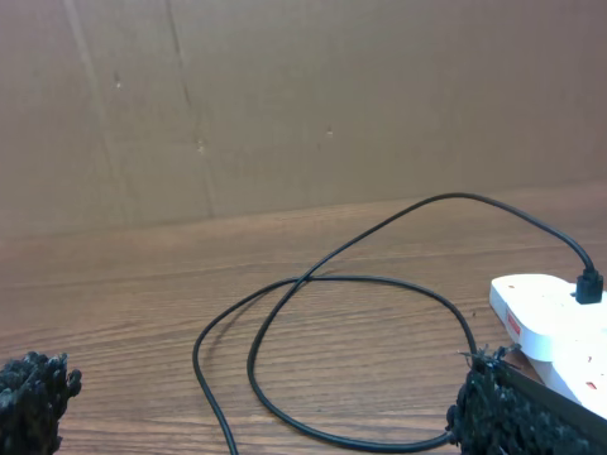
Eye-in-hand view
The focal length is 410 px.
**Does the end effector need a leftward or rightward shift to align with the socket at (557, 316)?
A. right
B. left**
A

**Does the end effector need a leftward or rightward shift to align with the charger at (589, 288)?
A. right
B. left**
A

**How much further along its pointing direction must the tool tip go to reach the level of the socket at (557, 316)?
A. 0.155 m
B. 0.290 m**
A

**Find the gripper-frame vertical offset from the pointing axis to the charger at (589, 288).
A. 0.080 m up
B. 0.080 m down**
B

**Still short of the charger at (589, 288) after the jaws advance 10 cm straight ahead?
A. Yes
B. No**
A

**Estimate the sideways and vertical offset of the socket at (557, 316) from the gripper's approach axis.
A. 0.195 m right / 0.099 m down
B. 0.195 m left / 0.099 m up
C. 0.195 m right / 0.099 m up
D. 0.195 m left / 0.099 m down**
A

